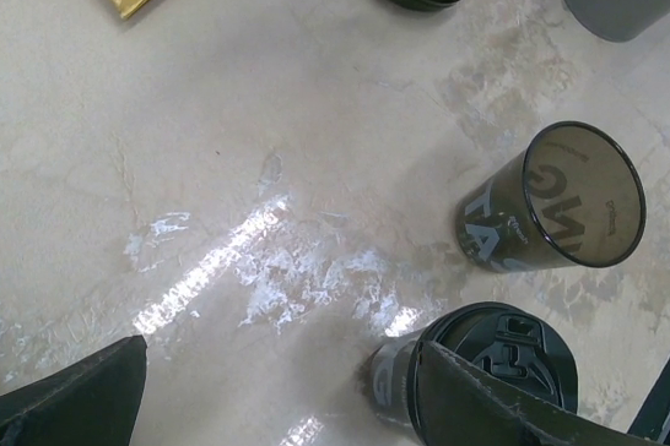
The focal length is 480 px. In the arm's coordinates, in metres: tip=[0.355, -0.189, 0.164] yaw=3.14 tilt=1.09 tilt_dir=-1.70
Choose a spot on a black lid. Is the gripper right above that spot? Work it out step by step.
Black lid: pixel (509, 352)
Spot straight below the gripper: (231, 367)
Gap right in the picture ~ 0.123 m
Gap up in the picture ~ 0.004 m
Picture right, in the arm's axes = (cos(yaw), sin(yaw)) = (cos(3.14), sin(3.14)) = (-1.000, 0.002)
Picture up, in the arm's axes = (-sin(yaw), cos(yaw)) = (-0.002, -1.000)
Move = gap right * picture right + gap up * picture up = 0.123 * (-1.000, 0.002) + 0.004 * (-0.002, -1.000) = (-0.123, -0.004) m
Target = tip + move = (0.355, -0.189) + (-0.123, -0.004) = (0.232, -0.193) m
Distance to move = sqrt((-0.123)**2 + (-0.004)**2) = 0.123 m
Lined up (within 0.02 m)? 0.123 >= 0.02, so no
